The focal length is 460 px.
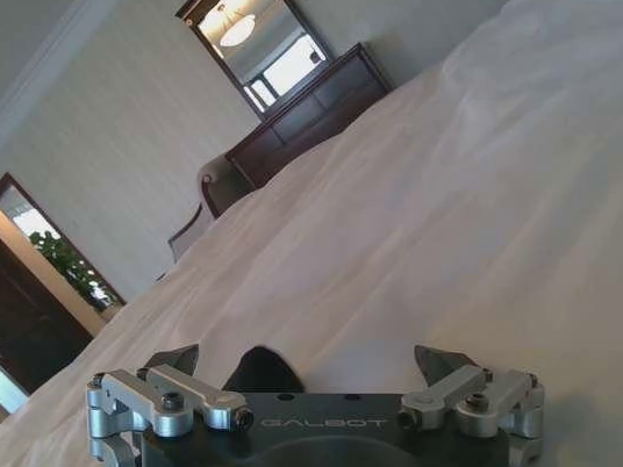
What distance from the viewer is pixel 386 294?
0.273 m

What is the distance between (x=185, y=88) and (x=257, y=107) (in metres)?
0.598

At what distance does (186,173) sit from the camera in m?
3.731

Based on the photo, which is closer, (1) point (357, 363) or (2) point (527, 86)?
(1) point (357, 363)

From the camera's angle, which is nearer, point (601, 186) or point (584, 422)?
point (584, 422)

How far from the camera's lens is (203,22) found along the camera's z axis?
3243mm

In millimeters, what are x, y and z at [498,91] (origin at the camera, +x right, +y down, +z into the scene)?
(185, -142, 468)

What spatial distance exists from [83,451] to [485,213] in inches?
14.07

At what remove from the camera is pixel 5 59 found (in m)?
3.209

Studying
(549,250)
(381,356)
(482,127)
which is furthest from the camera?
(482,127)

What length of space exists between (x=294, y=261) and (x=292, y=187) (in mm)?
489

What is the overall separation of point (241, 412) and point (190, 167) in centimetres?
376.0

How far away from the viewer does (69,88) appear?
363.6 centimetres

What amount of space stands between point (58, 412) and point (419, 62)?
3.048 meters

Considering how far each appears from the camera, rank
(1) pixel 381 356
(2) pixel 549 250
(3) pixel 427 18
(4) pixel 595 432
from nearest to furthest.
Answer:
1. (4) pixel 595 432
2. (2) pixel 549 250
3. (1) pixel 381 356
4. (3) pixel 427 18

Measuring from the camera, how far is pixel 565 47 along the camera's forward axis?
438 millimetres

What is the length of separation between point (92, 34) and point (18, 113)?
102.2 cm

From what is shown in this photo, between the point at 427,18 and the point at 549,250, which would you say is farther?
the point at 427,18

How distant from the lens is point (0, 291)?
421.6 centimetres

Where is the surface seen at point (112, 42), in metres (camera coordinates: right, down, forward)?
(-1.523, -1.460, 3.429)

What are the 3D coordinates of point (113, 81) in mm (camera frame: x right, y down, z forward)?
(-1569, -1200, 3548)

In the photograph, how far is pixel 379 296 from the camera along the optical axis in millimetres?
276

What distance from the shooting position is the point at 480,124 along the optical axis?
42.5 cm
